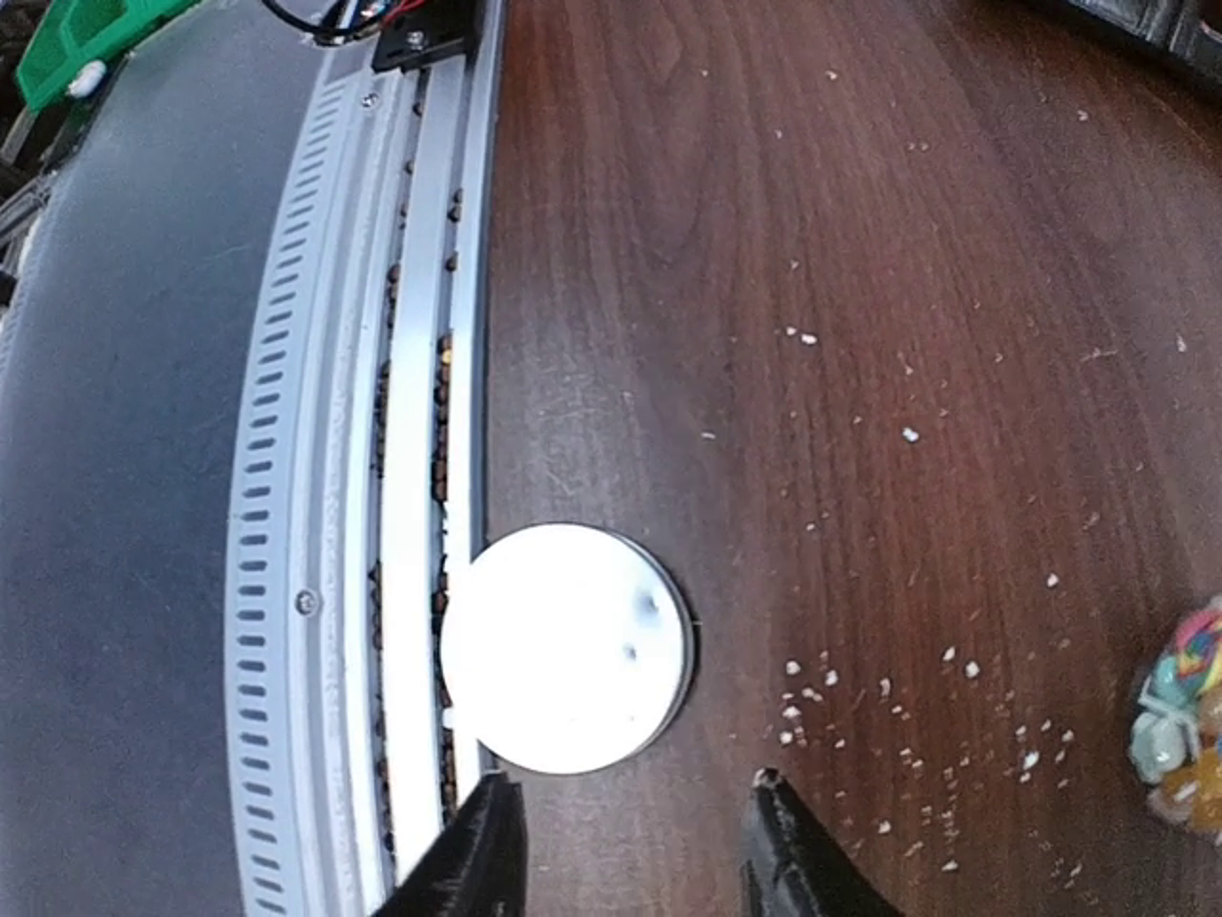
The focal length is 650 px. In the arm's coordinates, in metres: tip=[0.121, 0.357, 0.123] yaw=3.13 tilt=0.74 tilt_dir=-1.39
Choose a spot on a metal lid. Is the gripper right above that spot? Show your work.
Metal lid: pixel (566, 635)
Spot straight below the gripper: (694, 724)
Offset right in the picture ≈ -0.041 m
Offset up in the picture ≈ 0.031 m
Picture right, in the arm's axes = (cos(yaw), sin(yaw)) = (cos(3.13), sin(3.13)) = (-1.000, 0.012)
Picture up, in the arm's axes = (-sin(yaw), cos(yaw)) = (-0.012, -1.000)
Move = offset right · picture right + offset up · picture up = -0.041 · (-1.000, 0.012) + 0.031 · (-0.012, -1.000) = (0.041, -0.031) m
Goal = tip + move = (0.121, 0.357) + (0.041, -0.031) = (0.162, 0.326) m
Distance to move = √(0.041² + (-0.031)²) = 0.051 m
Lined up (within 0.02 m)? 0.051 ≥ 0.02, so no
